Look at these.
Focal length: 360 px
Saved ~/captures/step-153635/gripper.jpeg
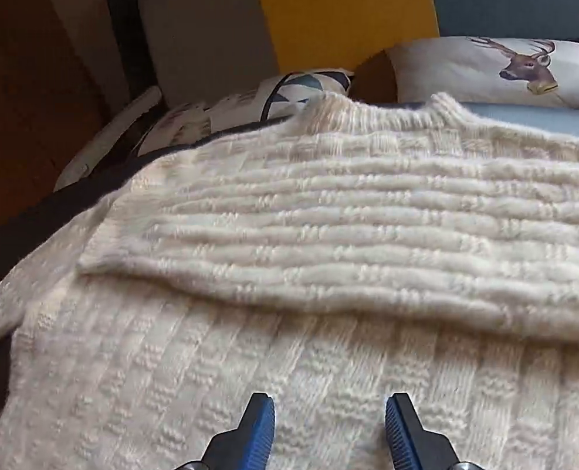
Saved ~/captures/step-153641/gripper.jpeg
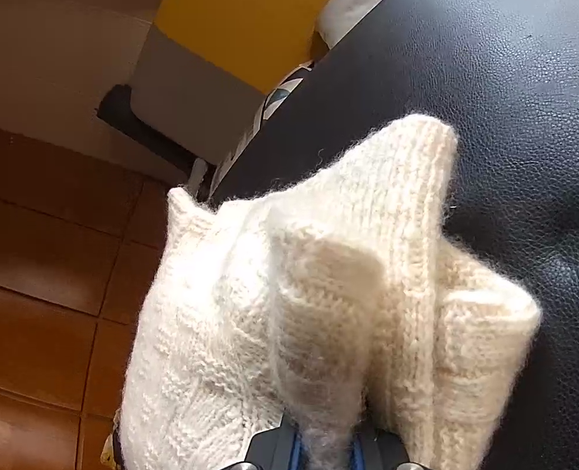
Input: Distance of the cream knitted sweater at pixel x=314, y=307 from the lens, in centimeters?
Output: Roughly 8.3 cm from the viewpoint.
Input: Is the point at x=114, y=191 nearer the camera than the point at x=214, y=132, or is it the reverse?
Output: I'd say the point at x=214, y=132.
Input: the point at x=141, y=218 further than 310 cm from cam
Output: no
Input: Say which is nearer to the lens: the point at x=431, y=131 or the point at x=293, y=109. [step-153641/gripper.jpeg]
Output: The point at x=431, y=131 is closest.
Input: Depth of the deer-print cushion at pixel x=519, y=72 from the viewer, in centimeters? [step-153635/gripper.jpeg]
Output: It's 48.2 cm away.
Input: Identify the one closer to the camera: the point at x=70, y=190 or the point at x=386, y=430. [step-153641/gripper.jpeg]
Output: The point at x=386, y=430 is in front.
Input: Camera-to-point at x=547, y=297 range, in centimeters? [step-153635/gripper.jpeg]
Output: 11.4 cm.
